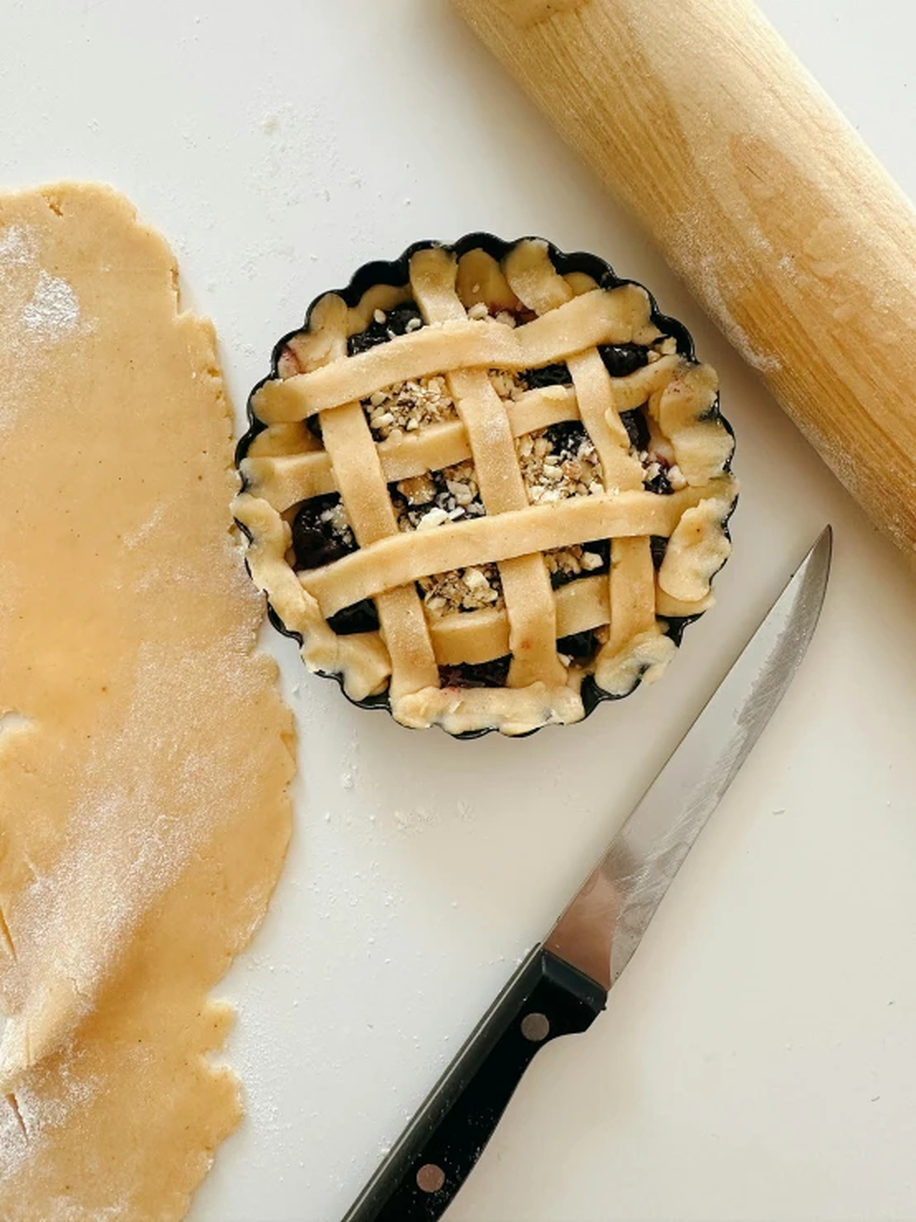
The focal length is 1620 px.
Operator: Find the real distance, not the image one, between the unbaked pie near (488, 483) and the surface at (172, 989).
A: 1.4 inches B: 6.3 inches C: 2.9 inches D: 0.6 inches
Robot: B: 6.3 inches
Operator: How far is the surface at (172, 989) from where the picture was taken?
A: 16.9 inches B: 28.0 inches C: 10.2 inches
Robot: A: 16.9 inches
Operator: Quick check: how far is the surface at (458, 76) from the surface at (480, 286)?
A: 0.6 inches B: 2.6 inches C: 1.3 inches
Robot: B: 2.6 inches
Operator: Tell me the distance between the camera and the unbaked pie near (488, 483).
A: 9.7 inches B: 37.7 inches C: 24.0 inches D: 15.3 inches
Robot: D: 15.3 inches
